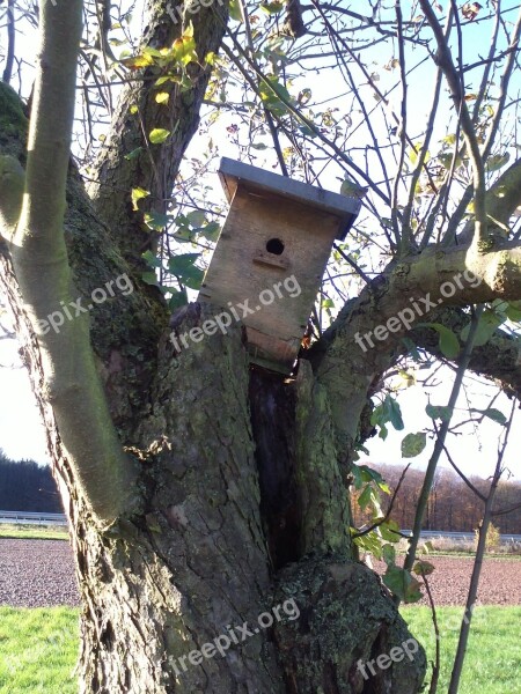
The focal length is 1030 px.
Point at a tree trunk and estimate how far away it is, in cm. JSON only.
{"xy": [228, 551], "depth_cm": 123.5}
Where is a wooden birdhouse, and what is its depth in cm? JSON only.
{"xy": [272, 256], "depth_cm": 154.7}
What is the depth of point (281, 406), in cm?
146.1
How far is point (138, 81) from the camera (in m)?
1.811
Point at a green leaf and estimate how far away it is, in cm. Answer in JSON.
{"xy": [483, 327], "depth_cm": 140.7}
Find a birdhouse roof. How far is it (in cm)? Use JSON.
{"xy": [288, 191], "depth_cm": 149.9}
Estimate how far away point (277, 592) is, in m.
1.236
